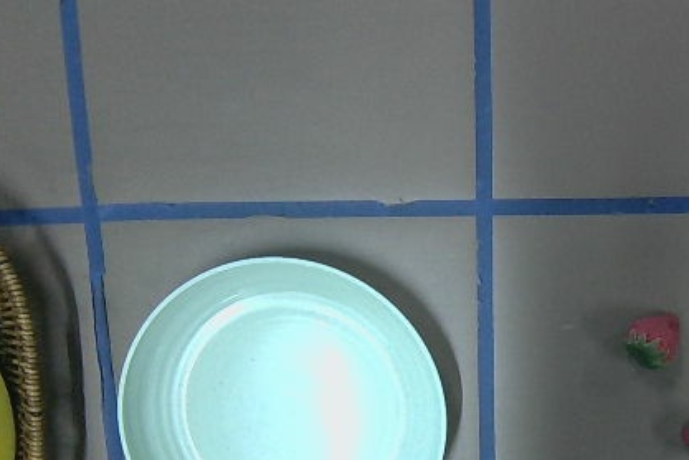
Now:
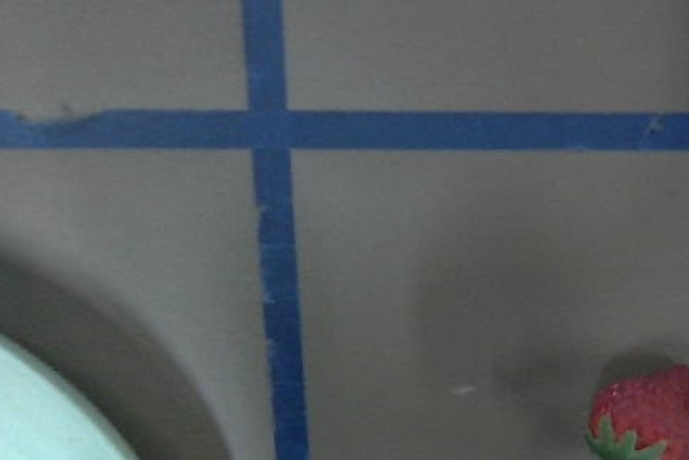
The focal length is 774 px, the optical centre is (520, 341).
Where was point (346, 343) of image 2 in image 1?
[512, 303]
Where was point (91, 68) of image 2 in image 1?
[413, 183]
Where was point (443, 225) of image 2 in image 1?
[558, 248]
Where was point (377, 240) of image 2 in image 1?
[528, 255]
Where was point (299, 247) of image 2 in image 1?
[494, 258]
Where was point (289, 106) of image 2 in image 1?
[493, 197]
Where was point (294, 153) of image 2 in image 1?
[494, 217]
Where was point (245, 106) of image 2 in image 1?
[474, 197]
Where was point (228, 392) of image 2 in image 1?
[458, 327]
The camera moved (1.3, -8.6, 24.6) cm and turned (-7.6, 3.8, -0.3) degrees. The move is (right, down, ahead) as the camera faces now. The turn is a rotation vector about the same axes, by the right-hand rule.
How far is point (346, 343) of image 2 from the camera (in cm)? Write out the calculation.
Match in image 1: (512, 303)
Lens distortion: small
Without the rotation = (512, 303) rotated by (7.6, -3.8, 0.3) degrees = (460, 198)
Disparity in y = 198 - 343 = -145 px
Pixels from centre = 198 - 341 = -143 px
Depth = (focal length · move down - pixels from centre · move ahead) / disparity = (774 · (-8.6) - (-143) · 24.6) / (-145) = (-6656.4 - (-3517.8)) / (-145) = -3138.6 / (-145) = 21.6 cm
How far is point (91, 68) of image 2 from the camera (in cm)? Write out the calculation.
Match in image 1: (413, 183)
Lens distortion: small
Without the rotation = (413, 183) rotated by (7.6, -3.8, 0.3) degrees = (356, 69)
Disparity in x = 356 - 91 = 265 px
Pixels from centre = 356 - 520 = -164 px
Depth = (focal length · move right - pixels from centre · move ahead) / disparity = (774 · 1.3 - (-164) · 24.6) / 265 = (1006.2 - (-4034.4)) / 265 = 5040.6 / 265 = 19.0 cm
